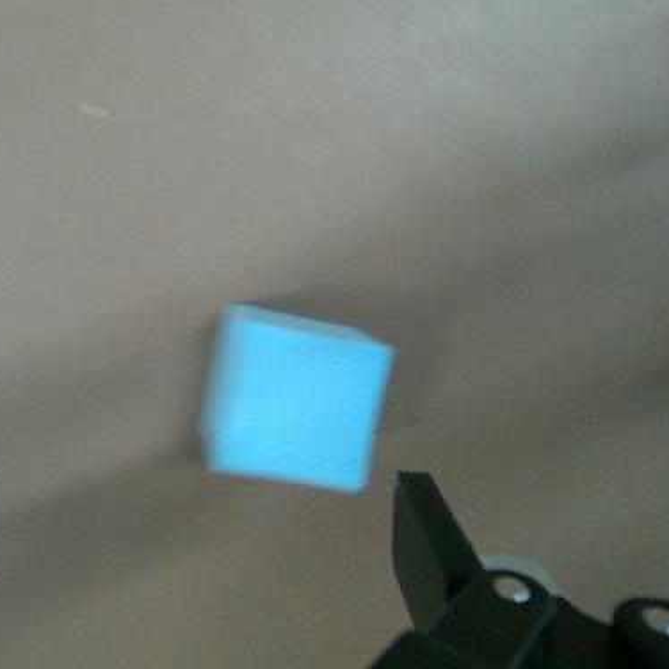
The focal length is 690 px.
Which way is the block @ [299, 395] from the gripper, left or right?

Right, no doubt.

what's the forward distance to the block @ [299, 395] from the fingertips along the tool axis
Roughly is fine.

Estimated 11 centimeters.

